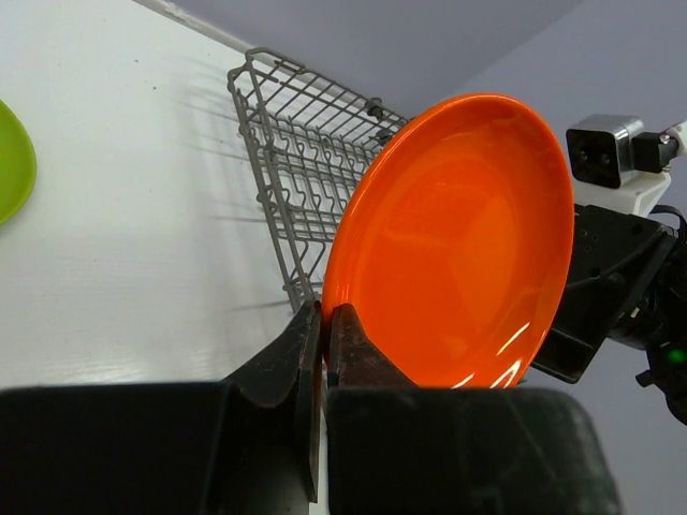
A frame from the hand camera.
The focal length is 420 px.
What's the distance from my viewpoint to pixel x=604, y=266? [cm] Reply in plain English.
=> From the viewpoint of this photo, pixel x=604, y=266 is 22.6cm away.
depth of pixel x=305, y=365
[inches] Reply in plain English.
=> Pixel x=305, y=365 is at a depth of 3.5in.
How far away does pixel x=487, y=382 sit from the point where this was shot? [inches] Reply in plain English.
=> The distance between the lens and pixel x=487, y=382 is 8.6in.
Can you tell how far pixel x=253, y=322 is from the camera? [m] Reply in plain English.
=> Pixel x=253, y=322 lies at roughly 0.426m from the camera.
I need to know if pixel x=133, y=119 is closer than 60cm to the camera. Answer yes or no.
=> yes
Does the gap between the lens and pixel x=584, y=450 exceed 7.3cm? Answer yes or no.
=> no
